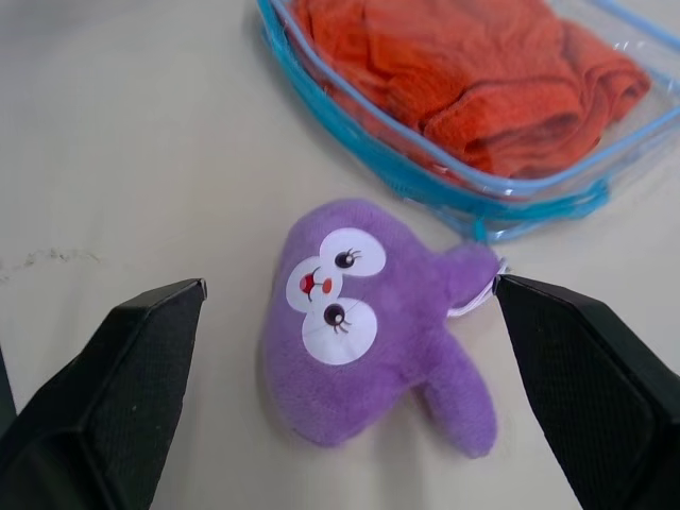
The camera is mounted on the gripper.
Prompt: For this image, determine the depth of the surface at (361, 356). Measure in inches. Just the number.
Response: 5.5

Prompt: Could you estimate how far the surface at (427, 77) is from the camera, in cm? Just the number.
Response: 21.2

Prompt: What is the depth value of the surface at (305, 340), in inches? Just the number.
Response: 5.6

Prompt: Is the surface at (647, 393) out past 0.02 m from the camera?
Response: yes

